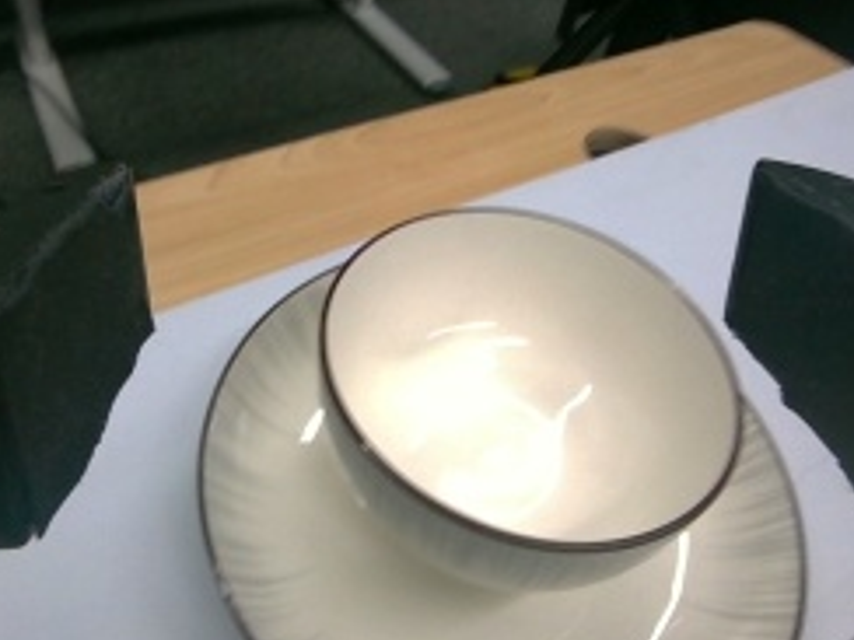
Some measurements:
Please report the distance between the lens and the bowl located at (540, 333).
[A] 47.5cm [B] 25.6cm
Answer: B
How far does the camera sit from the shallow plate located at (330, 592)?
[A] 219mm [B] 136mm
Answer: A
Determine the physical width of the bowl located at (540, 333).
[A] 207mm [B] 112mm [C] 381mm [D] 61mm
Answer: B
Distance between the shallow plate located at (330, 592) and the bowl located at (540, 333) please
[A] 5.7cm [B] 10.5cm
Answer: B
